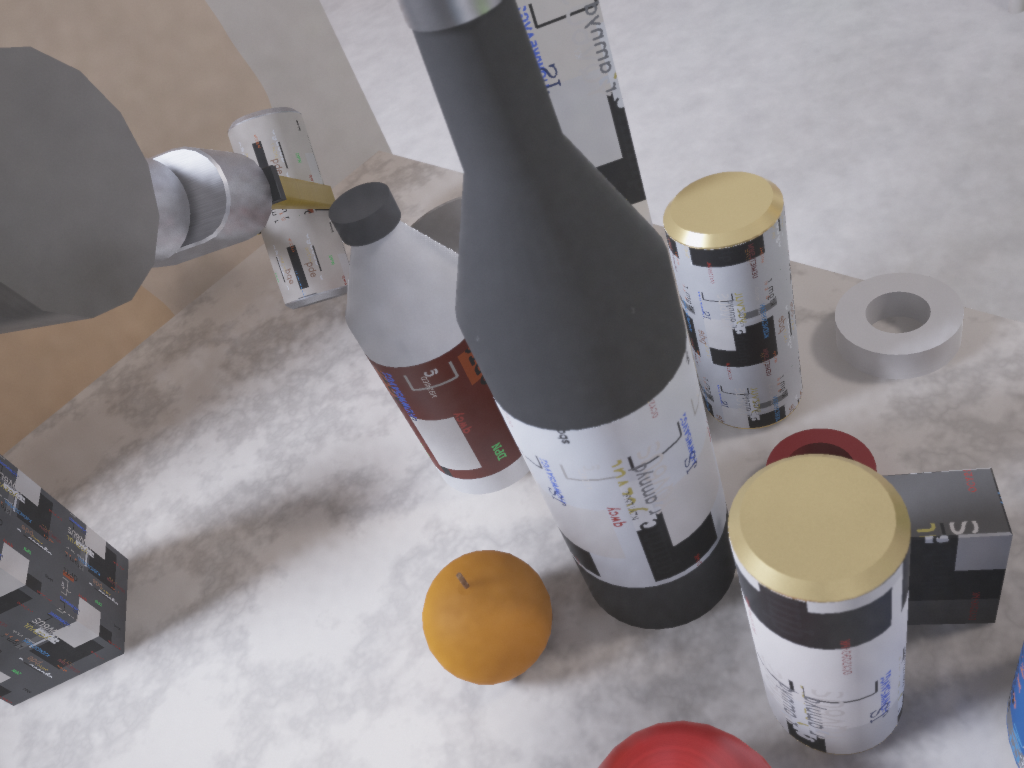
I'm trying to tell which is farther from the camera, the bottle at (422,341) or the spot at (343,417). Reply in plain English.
Of the bottle at (422,341) and the spot at (343,417), the one with the larger depth is the spot at (343,417).
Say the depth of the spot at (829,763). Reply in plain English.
The camera is separated from the spot at (829,763) by 0.329 metres.
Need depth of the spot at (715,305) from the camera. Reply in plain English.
In camera coordinates, the spot at (715,305) has a depth of 0.383 metres.
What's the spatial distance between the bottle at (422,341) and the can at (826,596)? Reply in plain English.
The actual distance between the bottle at (422,341) and the can at (826,596) is close to 0.217 metres.
